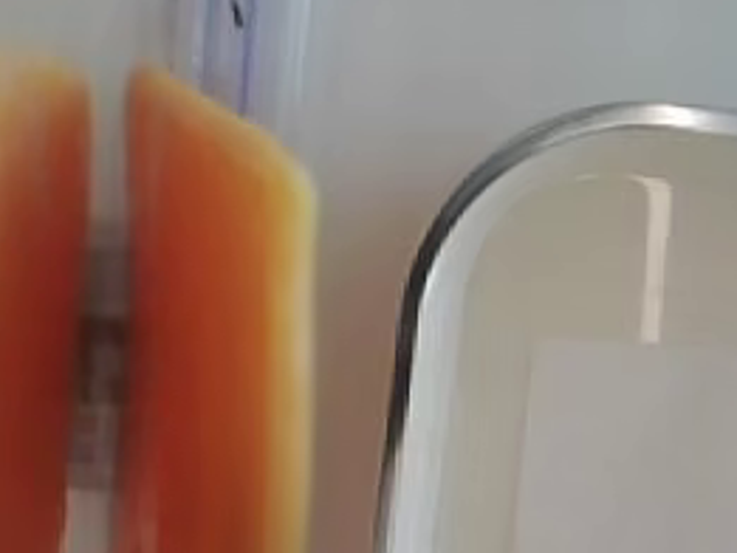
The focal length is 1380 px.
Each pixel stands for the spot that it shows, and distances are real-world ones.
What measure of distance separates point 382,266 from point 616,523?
54 millimetres

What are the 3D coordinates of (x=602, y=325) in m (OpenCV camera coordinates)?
(0.035, 0.007, 0.205)

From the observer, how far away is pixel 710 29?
197 millimetres

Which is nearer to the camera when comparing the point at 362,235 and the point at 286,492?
the point at 286,492

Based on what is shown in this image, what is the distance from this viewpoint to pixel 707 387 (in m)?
0.207

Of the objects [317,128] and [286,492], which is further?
[317,128]

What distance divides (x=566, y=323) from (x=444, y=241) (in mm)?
23

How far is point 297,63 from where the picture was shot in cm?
19.6

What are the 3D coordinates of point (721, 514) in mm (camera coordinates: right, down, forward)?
(54, 36, 210)

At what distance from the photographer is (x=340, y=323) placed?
0.204 meters

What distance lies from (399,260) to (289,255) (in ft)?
0.319

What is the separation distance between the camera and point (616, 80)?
0.198m

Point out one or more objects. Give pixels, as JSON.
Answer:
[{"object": "inner cheese slice", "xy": [207, 543]}]

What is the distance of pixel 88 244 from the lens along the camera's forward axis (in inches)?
7.63

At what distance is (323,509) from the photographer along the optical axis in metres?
0.208

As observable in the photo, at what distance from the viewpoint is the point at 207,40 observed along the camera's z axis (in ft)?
0.641

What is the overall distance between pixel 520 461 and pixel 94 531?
6.5 centimetres
